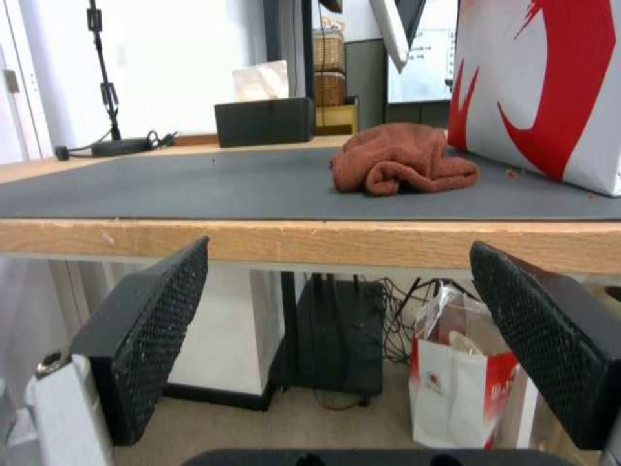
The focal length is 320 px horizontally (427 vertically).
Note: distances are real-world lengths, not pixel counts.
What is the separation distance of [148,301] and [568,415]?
0.111 metres

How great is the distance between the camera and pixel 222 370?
1209mm

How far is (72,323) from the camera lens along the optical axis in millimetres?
1081

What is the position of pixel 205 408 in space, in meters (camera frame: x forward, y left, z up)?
(1.226, 0.412, -0.508)

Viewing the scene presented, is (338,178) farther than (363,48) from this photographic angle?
No

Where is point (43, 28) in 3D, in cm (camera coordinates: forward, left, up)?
(114.0, 96.5, 55.6)

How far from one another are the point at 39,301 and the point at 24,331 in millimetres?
71

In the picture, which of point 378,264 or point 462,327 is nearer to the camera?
point 378,264

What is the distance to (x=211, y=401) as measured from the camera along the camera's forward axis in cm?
124.7

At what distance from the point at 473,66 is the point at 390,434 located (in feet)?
3.018

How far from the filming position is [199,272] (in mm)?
106

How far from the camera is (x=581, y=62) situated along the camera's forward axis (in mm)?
289

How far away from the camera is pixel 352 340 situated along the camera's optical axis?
1.353 m

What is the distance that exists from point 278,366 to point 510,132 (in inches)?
42.79

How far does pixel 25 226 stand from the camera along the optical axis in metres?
0.352

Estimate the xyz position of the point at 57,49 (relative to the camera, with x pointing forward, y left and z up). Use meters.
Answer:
(1.153, 0.927, 0.507)

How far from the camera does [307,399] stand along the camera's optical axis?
3.976 ft

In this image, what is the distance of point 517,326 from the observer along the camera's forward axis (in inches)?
4.08

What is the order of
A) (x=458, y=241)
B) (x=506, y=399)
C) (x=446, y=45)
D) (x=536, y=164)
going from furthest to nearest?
1. (x=446, y=45)
2. (x=506, y=399)
3. (x=536, y=164)
4. (x=458, y=241)

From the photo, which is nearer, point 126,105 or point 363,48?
point 126,105

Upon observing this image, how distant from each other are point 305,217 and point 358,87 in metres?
2.542

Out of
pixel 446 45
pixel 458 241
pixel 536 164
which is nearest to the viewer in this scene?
pixel 458 241

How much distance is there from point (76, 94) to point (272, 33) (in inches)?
31.56
